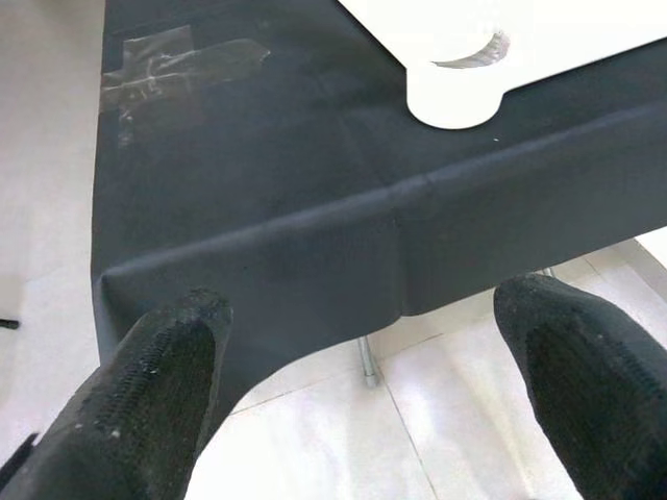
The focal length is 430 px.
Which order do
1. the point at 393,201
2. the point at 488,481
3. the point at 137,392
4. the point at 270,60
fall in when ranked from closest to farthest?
the point at 137,392 → the point at 393,201 → the point at 270,60 → the point at 488,481

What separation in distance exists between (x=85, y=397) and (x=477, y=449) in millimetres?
851

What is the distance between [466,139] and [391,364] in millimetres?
667

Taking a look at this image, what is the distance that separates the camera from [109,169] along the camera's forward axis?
12.90 inches

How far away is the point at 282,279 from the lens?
0.974 ft

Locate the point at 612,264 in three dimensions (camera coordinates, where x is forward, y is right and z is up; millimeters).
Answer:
(958, 637, -35)

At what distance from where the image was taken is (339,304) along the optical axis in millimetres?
324

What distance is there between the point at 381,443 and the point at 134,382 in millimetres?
822

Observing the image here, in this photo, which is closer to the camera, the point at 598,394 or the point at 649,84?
the point at 598,394

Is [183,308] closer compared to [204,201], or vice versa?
[183,308]

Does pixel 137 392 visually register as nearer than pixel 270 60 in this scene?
Yes

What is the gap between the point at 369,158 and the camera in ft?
0.995

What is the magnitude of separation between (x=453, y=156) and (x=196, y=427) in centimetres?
26.0

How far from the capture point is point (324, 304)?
320 mm

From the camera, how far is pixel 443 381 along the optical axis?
0.854 meters

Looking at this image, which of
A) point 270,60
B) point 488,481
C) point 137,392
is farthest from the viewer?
point 488,481

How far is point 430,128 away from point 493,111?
4.5cm

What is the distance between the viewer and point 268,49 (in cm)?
40.5

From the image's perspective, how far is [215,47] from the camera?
41.6 cm

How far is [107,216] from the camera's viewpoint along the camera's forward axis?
0.298 meters

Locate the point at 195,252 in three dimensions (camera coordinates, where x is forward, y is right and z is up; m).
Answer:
(0.278, -0.090, -0.003)

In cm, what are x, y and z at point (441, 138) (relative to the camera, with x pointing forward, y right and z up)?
(30.6, 7.8, 8.0)

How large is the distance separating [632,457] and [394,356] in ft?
2.830
